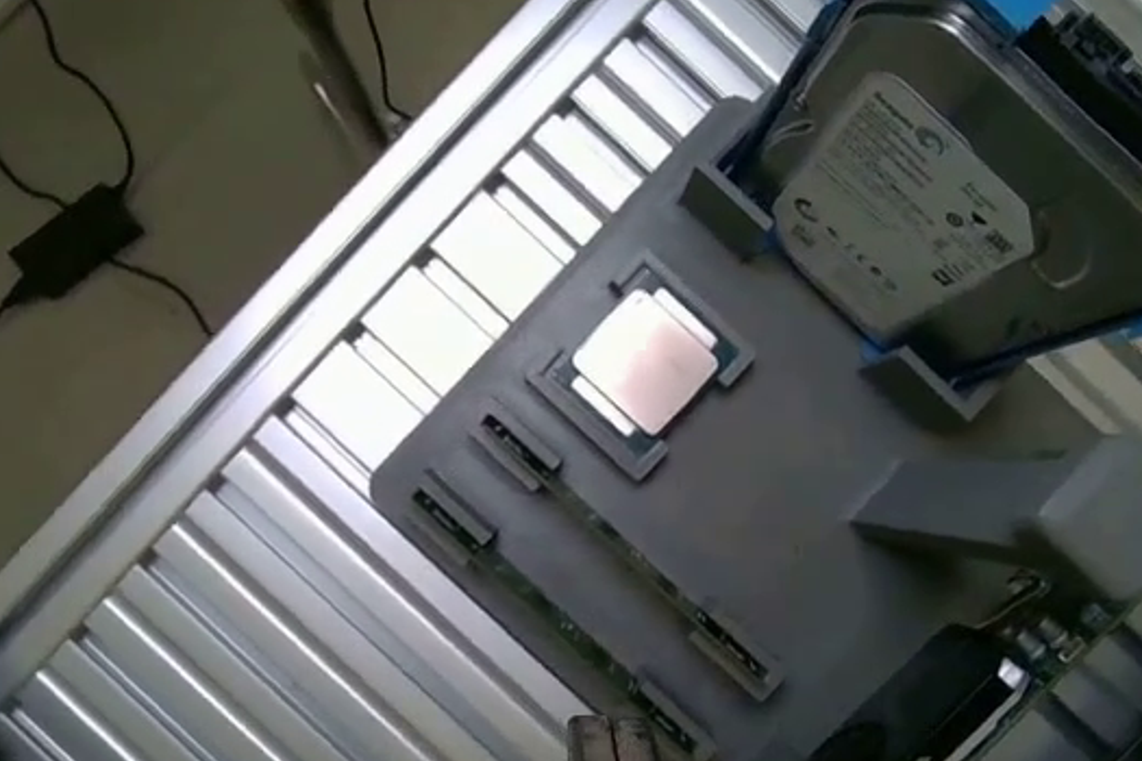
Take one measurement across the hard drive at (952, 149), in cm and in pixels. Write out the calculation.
Physical size ≈ 9.9 cm
Edges: (833, 30), (1119, 316)
Size in the image = √((1119 - 833)² + (316 - 30)²) = 404 px
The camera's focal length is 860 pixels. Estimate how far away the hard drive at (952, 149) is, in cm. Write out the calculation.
Distance from the camera = focal length × physical size / size in the image = 860 × 9.9 / 404 = 21.1 cm
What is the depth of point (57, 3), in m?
1.192
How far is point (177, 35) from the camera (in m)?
1.187
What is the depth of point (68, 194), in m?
1.193
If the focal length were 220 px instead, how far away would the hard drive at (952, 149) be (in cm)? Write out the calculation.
Distance from the camera = focal length × physical size / size in the image = 220 × 9.9 / 404 = 5.4 cm
